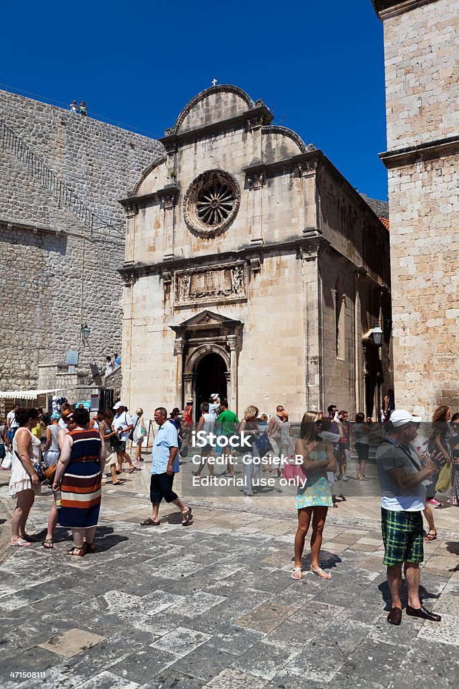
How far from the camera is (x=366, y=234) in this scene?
2167 cm

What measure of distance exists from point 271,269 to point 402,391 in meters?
6.28

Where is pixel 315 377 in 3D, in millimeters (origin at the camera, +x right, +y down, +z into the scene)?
(2715, 1046, 15883)

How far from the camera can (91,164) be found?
29.0 metres

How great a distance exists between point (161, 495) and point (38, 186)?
2430 centimetres

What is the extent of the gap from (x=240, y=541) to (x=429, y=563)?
2237 millimetres

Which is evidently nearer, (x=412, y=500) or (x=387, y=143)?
(x=412, y=500)

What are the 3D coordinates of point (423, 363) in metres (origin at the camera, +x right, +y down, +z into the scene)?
(5.02, 0.48, 13.08)

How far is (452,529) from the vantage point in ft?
23.4

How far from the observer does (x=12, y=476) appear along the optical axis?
6.41 m

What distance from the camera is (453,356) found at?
12695mm

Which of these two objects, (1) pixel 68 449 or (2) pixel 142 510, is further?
(2) pixel 142 510

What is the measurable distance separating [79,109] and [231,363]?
21481 millimetres

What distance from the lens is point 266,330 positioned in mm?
17062

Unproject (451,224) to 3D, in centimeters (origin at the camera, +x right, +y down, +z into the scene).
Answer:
(574, -311, 1309)

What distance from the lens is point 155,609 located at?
4.30 m

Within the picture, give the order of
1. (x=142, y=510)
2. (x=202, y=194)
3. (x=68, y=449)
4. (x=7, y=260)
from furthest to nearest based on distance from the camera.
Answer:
(x=7, y=260) → (x=202, y=194) → (x=142, y=510) → (x=68, y=449)

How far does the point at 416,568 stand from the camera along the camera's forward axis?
165 inches

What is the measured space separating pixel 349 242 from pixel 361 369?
490 centimetres

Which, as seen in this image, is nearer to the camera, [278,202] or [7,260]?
[278,202]

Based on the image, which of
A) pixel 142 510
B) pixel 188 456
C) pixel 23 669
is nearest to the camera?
pixel 23 669

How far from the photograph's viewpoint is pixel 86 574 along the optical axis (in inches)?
208

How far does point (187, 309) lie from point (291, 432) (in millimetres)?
8069
